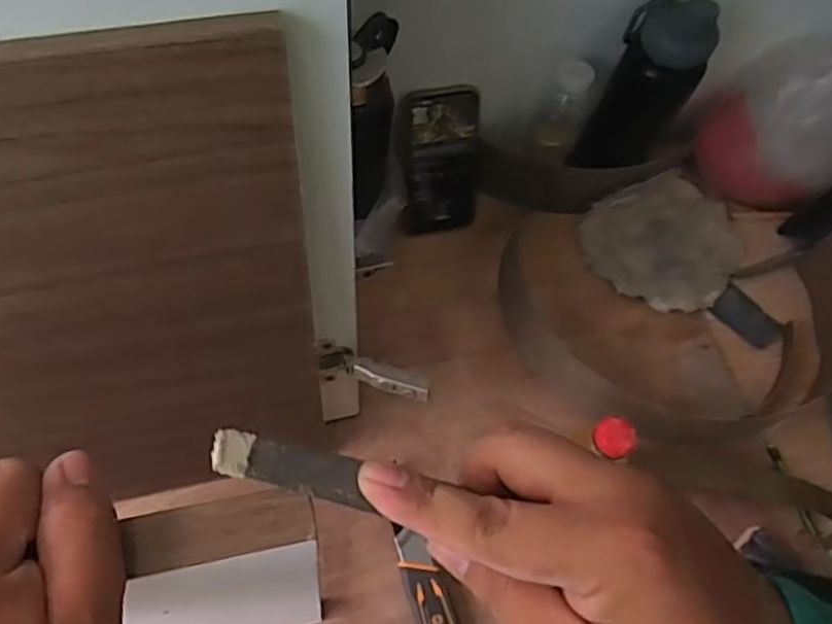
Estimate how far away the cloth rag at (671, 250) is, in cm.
83.4
